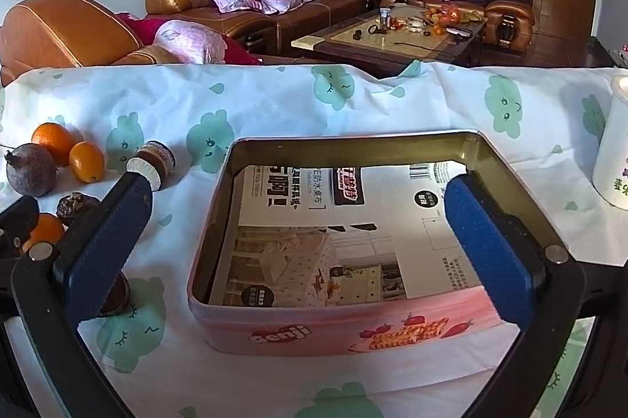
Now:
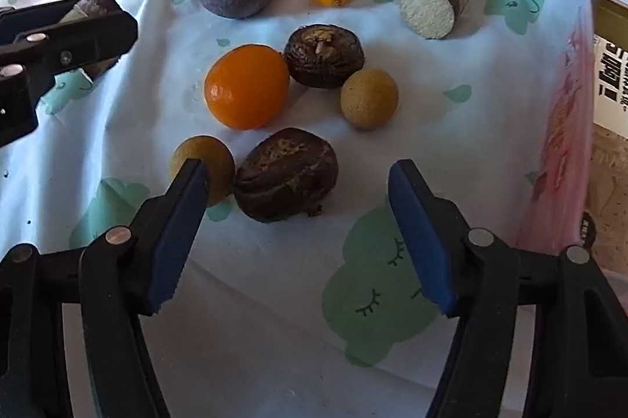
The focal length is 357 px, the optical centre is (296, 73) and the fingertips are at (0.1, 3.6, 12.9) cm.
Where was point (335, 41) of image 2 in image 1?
[83, 202]
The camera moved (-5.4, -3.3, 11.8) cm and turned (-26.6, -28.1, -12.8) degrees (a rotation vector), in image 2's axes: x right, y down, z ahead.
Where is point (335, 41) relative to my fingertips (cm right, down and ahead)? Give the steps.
Same point in image 1: (83, 202)
Lens distortion: too large to triangulate
Estimated depth ≈ 16.2 cm
Right of the camera = (x - centre x) · depth / focal length = (335 - 296) · 16.2 / 357 = 1.8 cm
Down from the camera = (y - centre y) · depth / focal length = (41 - 73) · 16.2 / 357 = -1.5 cm
Offset = (right, down, depth) - fingertips = (1.8, -1.5, 16.2) - (0.1, 3.6, 12.9) = (1.7, -5.1, 3.3) cm
If I closed now, would that point be between the fingertips? no
